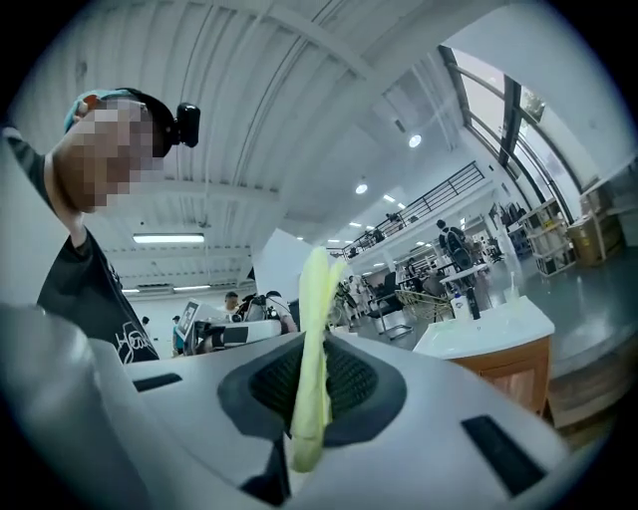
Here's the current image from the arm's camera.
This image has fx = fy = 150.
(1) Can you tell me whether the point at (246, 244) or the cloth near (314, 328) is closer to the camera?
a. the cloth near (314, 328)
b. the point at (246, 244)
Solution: a
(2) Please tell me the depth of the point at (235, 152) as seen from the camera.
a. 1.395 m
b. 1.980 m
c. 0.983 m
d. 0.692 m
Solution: a
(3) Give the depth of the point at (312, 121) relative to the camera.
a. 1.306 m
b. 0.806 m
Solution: a
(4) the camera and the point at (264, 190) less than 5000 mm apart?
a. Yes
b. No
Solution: a
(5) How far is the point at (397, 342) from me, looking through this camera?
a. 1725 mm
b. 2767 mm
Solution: a
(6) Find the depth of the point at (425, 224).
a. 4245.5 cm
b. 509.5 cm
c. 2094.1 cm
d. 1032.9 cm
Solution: b
